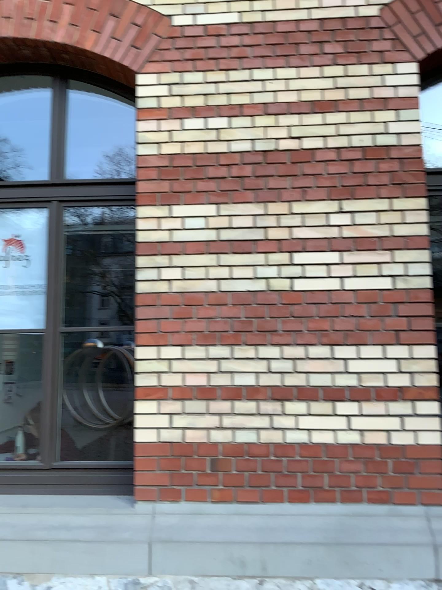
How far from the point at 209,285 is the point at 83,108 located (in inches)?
93.3

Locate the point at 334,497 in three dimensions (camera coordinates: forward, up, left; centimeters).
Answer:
(246, -105, -57)

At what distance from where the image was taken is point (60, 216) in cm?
298

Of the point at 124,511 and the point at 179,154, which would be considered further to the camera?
the point at 179,154

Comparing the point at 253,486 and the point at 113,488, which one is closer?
the point at 253,486

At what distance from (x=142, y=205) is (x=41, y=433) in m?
1.43

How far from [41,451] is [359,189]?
7.60 feet

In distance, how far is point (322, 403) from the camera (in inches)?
99.3

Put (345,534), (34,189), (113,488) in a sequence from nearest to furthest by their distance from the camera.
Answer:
1. (345,534)
2. (113,488)
3. (34,189)

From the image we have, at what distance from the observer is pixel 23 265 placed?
9.90ft

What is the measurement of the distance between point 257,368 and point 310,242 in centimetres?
73

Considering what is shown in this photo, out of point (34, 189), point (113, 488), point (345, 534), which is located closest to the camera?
point (345, 534)

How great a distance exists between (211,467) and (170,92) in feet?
6.77

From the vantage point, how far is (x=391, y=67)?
2.72 meters

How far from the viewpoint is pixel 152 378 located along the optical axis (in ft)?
8.46

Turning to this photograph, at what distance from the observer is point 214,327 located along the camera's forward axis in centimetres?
260

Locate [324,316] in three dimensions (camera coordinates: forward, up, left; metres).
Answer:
(2.58, -0.14, -0.55)

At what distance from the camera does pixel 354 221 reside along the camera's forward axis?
104 inches

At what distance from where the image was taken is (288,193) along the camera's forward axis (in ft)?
8.75

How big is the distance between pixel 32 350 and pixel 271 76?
2.10 m

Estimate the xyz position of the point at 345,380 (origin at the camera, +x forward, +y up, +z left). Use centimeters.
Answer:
(253, -47, -65)

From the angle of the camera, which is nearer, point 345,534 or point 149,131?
point 345,534

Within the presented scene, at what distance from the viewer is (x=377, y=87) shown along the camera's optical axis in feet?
8.89
